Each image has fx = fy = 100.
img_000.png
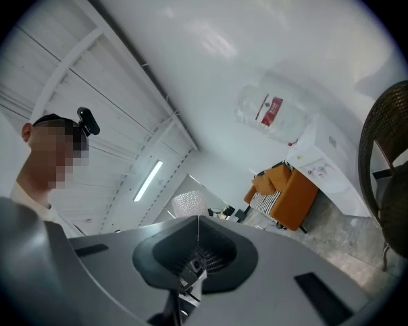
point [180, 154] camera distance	3.32 m
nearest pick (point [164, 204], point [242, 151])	point [242, 151]
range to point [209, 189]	3.28 m
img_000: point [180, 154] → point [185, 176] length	0.80 m
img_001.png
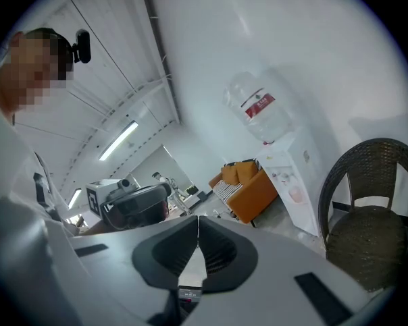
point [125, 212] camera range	0.15 m
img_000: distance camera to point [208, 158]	3.52 m
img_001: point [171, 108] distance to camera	2.57 m
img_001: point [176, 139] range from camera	3.32 m
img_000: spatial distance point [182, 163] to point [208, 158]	0.97 m
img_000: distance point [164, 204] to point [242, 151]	3.17 m
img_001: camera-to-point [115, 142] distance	1.65 m
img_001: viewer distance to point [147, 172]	3.21 m
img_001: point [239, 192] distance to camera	1.09 m
